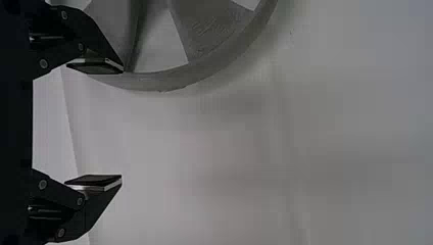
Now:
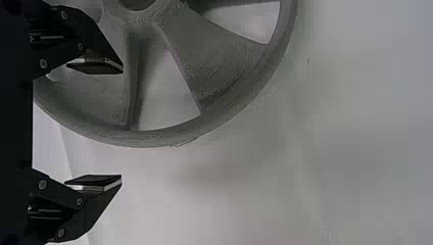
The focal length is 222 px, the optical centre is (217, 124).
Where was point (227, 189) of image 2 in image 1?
[206, 135]
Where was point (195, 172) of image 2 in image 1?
[180, 118]
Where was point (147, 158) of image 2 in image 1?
[139, 103]
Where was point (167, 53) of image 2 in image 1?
[167, 11]
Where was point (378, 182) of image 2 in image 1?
[335, 141]
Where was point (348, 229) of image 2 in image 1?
[305, 178]
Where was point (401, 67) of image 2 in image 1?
[367, 46]
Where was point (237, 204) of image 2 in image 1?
[213, 149]
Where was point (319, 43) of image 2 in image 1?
[301, 17]
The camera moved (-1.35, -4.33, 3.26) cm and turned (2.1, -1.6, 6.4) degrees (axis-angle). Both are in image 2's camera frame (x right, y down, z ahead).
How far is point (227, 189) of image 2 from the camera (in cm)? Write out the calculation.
In image 1: (206, 135)
Lens distortion: small
With the camera's turn undone = (206, 135) rotated by (-2.1, 1.6, -6.4) degrees = (214, 144)
Disparity in y = 144 - 189 = -45 px
Pixels from centre = 144 - 124 = 20 px
Depth = (focal length × move down - pixels from centre × move ahead) / disparity = (222 × (-4.33) - 20 × 3.26) / (-45) = (-961.26 - 65.2) / (-45) = -1026.46 / (-45) = 22.8 cm
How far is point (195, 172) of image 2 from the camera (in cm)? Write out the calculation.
In image 1: (180, 118)
Lens distortion: small
With the camera's turn undone = (180, 118) rotated by (-2.1, 1.6, -6.4) degrees = (186, 130)
Disparity in y = 130 - 172 = -42 px
Pixels from centre = 130 - 124 = 6 px
Depth = (focal length × move down - pixels from centre × move ahead) / disparity = (222 × (-4.33) - 6 × 3.26) / (-42) = (-961.26 - 19.56) / (-42) = -980.82 / (-42) = 23.4 cm
